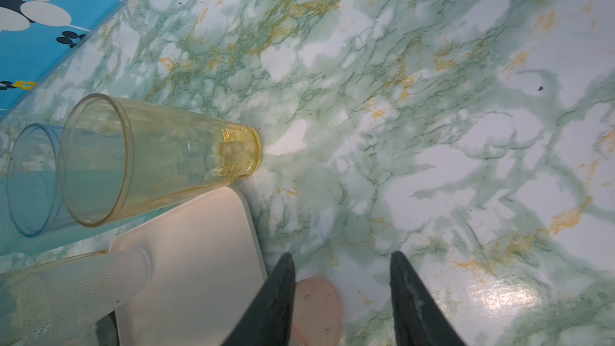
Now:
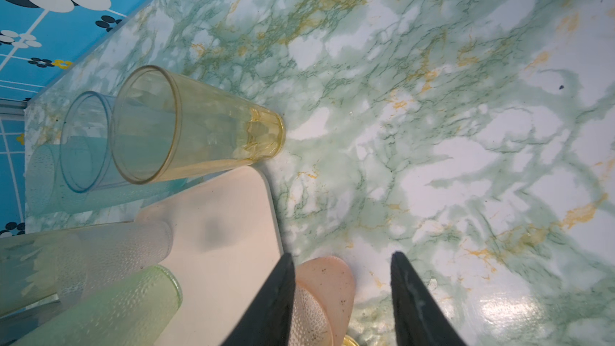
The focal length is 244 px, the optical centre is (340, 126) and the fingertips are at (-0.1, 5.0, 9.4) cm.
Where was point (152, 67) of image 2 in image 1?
[99, 96]
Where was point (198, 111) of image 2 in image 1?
[156, 139]
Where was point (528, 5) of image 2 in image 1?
[503, 4]
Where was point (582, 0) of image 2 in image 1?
out of view
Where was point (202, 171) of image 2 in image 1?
[167, 202]
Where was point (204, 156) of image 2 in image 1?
[168, 187]
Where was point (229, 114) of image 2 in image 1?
[195, 138]
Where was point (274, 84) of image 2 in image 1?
[248, 97]
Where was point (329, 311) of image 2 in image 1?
[311, 345]
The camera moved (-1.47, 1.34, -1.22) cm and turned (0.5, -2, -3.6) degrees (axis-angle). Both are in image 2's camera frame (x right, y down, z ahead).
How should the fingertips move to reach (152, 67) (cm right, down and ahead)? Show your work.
Match in image 1: (99, 96)
Lens distortion: small
Corrected for the turn = (99, 96) rotated by (-0.5, 2, 3.6) degrees = (118, 85)
Parallax in x = 118 − 152 = -34 px
Pixels from centre = 118 − 340 = -222 px
Depth = (focal length × move right − pixels from centre × move ahead) / parallax = (244 × (-1.47) − (-222) × (-1.22)) / (-34) = (-358.68 − 270.84) / (-34) = -629.52 / (-34) = 18.5 cm
Right of the camera ≈ -14.4 cm
Down from the camera ≈ -4.2 cm
From the fingertips = (right, down, depth) − fingertips = (-14.4, -4.2, 18.5) − (-0.1, 5.0, 9.4) = (-14.3, -9.2, 9.1) cm
Would closing now pinch that exact spot? no
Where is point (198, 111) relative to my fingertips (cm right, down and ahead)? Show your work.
Match in image 1: (156, 139)
Lens distortion: small
Corrected for the turn = (156, 139) rotated by (-0.5, 2, 3.6) degrees = (168, 130)
Parallax in x = 168 − 198 = -30 px
Pixels from centre = 168 − 340 = -172 px
Depth = (focal length × move right − pixels from centre × move ahead) / parallax = (244 × (-1.47) − (-172) × (-1.22)) / (-30) = (-358.68 − 209.84) / (-30) = -568.52 / (-30) = 19.0 cm
Right of the camera ≈ -11.2 cm
Down from the camera ≈ -1.1 cm
From the fingertips = (right, down, depth) − fingertips = (-11.2, -1.1, 19.0) − (-0.1, 5.0, 9.4) = (-11.1, -6.1, 9.6) cm
Would closing now pinch that exact spot? no
